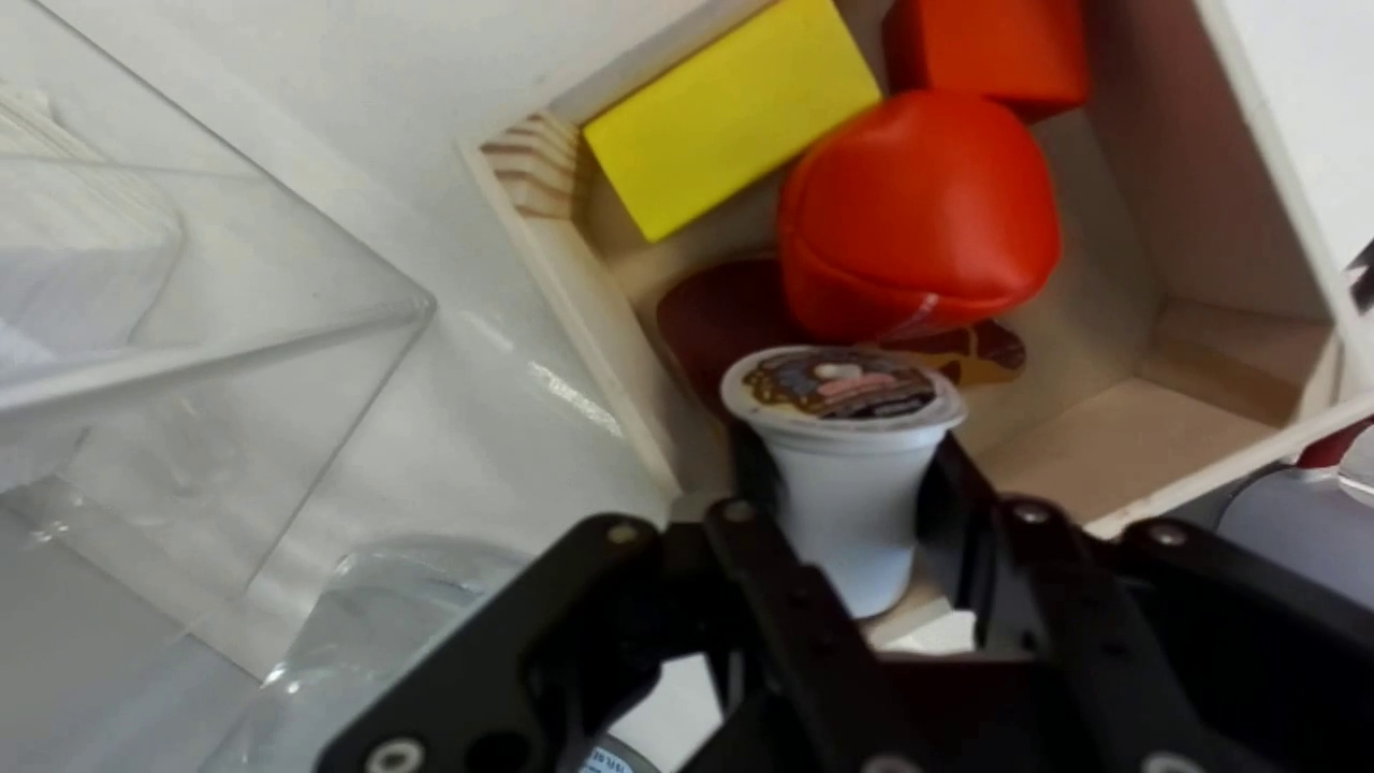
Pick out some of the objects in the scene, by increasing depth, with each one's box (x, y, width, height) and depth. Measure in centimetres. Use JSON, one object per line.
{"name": "red ball", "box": [777, 91, 284, 253], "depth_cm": 15.0}
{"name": "red block", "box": [883, 0, 207, 121], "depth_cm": 15.5}
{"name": "yellow block", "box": [584, 0, 297, 242], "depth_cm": 16.9}
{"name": "white napkin stack", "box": [0, 84, 184, 408], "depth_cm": 18.1}
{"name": "wooden box", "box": [461, 0, 913, 535], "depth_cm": 18.5}
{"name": "clear plastic container", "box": [0, 2, 433, 771], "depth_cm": 22.1}

